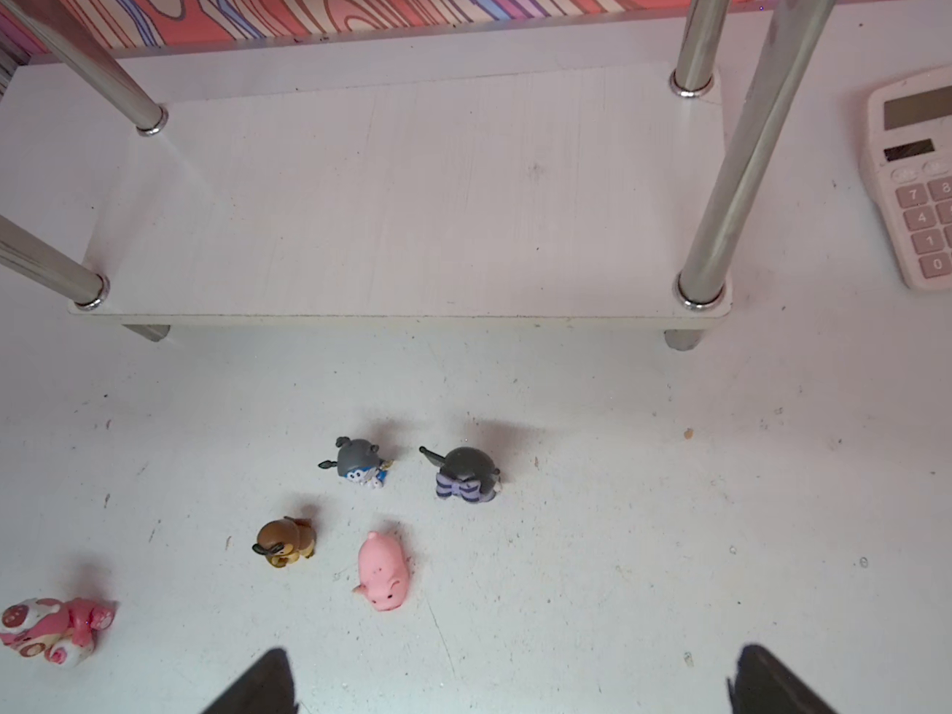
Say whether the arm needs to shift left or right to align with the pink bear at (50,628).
left
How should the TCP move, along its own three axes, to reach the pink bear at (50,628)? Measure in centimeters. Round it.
left: 32 cm / down: 20 cm / forward: 17 cm
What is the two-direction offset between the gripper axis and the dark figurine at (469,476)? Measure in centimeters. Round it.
left: 3 cm / down: 10 cm
